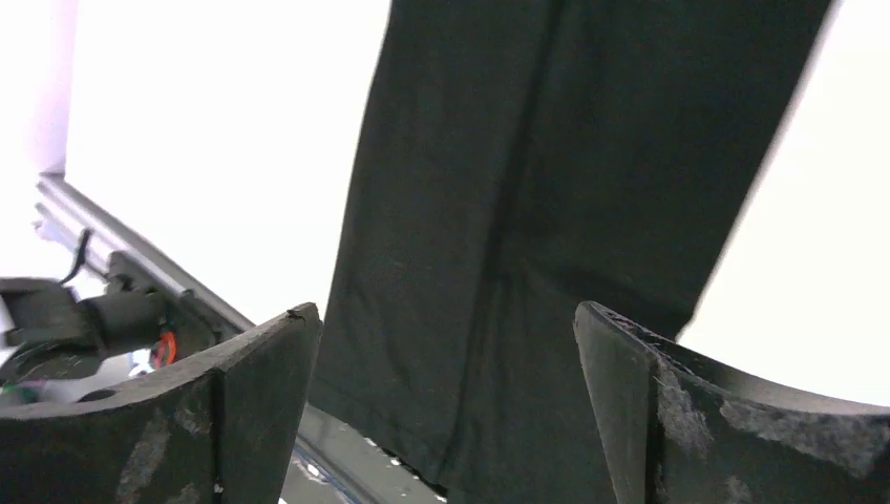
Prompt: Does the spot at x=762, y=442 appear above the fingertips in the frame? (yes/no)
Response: No

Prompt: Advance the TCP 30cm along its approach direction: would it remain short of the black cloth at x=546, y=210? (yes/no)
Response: No

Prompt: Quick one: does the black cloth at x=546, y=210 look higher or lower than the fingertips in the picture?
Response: Higher

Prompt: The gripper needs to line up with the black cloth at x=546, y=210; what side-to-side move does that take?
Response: Right 0.06m

